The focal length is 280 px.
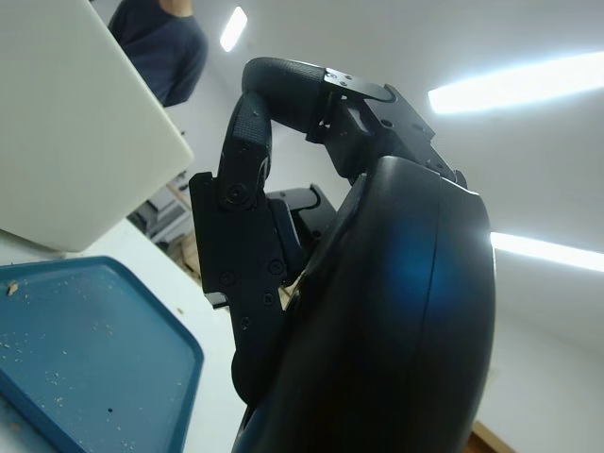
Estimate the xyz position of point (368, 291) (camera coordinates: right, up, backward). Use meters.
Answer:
(0.015, -0.014, -0.057)

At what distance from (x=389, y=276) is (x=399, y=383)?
0.065ft

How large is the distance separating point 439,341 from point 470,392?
1.1 cm

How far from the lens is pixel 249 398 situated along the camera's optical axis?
0.223 feet

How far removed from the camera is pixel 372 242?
61mm

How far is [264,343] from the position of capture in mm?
71

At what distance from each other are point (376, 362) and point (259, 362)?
30mm

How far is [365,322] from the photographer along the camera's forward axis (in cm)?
5.5

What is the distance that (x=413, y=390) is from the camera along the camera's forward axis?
52mm

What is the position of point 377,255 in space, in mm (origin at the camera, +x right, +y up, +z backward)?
(17, -7, -59)

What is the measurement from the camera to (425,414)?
52 millimetres

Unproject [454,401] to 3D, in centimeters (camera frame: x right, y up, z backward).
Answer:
(3.1, -3.4, -5.4)

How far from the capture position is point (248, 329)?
7.2 centimetres

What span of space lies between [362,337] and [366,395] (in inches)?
0.39

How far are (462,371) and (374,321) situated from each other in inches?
0.80

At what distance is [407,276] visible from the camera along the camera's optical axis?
5.9 cm

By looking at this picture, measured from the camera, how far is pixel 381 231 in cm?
6.2
